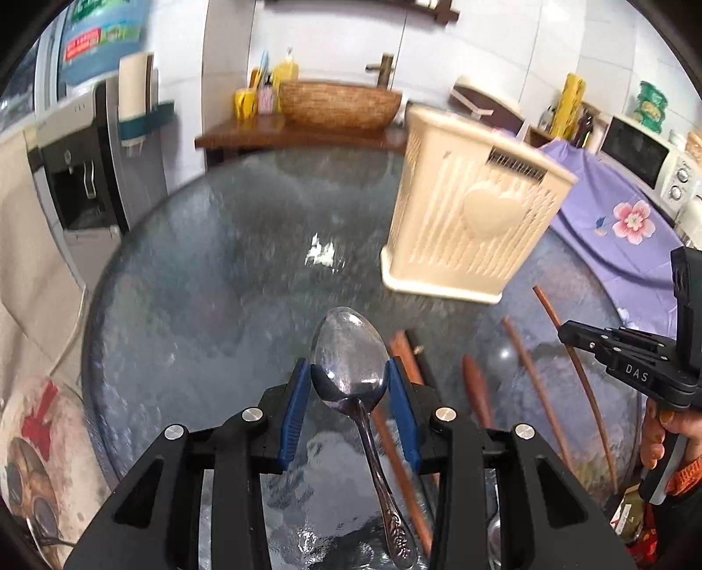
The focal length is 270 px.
Measure how far the metal spoon at column 347, row 351 and the woven bowl at column 338, row 103 are from each other. A rough figure will do.
69 cm
What's the camera depth reading for the metal spoon at column 347, row 351? A rough figure will do.
12 cm
Depth to the basket at column 474, row 228, please. A rough figure will do.
20 cm
Is the point at column 189, row 245 nearer to the camera than the point at column 512, row 368, or the other way round?
the point at column 512, row 368
Give me the depth of the point at column 262, row 239. A rough figure will do.
28 cm
Depth check: which is nearer the camera, the point at column 393, row 204 or the woven bowl at column 338, row 103?
the point at column 393, row 204
How far is the point at column 370, row 165 from me, looking through this camera? A rough figure will do.
49 cm
So how far away from us is the point at column 320, row 492 in this picture? A rough figure will do.
13 cm
